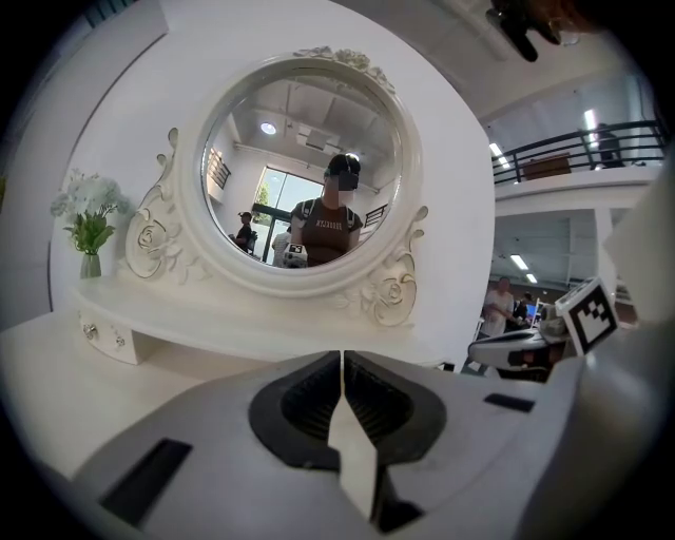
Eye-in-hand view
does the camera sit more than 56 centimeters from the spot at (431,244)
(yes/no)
no
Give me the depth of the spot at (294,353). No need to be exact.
19 centimeters
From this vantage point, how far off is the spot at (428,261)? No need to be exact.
44 centimeters
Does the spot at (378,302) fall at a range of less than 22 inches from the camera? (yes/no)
yes
